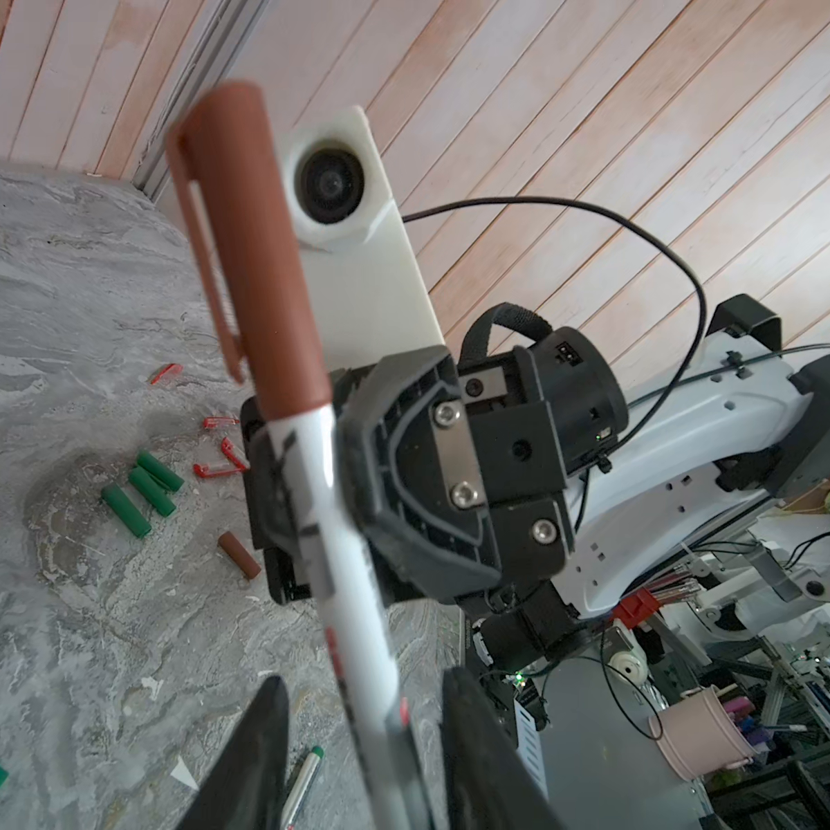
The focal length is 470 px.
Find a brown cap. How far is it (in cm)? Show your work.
Position in the image: (240, 555)
Edges: (222, 535), (256, 576)
Size in pixels = sqrt((256 - 222)^2 + (576 - 535)^2) = 53 px
Real size: about 4.2 cm
Depth = focal length * real size / size in pixels = 470 * 4.2 / 53 = 37.2 cm
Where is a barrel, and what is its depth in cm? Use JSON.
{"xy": [354, 611], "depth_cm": 7.6}
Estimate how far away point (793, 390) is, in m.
0.29
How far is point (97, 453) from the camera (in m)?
0.35
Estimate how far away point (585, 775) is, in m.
0.54
